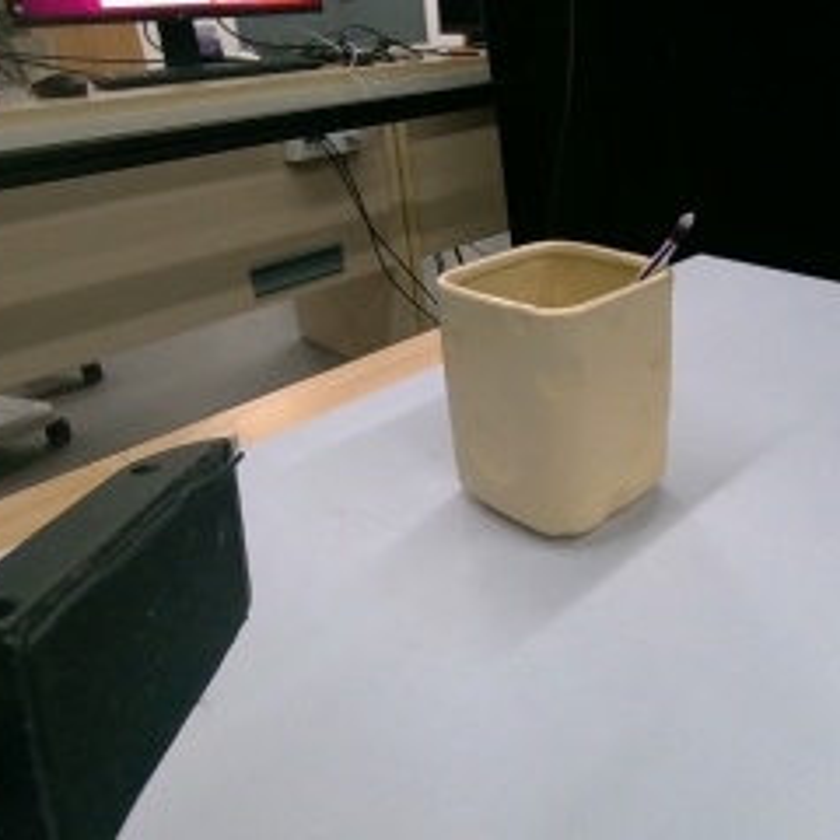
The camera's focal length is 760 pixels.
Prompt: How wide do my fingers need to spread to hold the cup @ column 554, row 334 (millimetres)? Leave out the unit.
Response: 98

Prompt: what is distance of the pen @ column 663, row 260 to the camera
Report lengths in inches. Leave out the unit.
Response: 12.6

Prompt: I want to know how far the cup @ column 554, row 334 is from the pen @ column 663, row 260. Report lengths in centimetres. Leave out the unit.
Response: 7.0

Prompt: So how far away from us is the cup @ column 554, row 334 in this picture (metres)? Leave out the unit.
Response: 0.282

